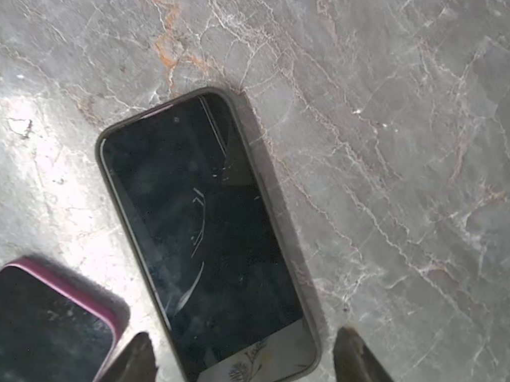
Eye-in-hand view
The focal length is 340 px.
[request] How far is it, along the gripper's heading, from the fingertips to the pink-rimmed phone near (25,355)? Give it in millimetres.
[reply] 55 mm in the pointing direction.
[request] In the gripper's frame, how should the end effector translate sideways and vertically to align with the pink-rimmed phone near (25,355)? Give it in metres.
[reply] Go 0.112 m left and 0.079 m down.
